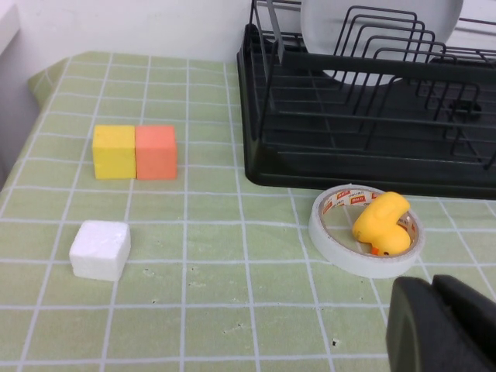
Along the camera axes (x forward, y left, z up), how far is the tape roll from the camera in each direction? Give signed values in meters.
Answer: (0.378, -0.094, -0.058)
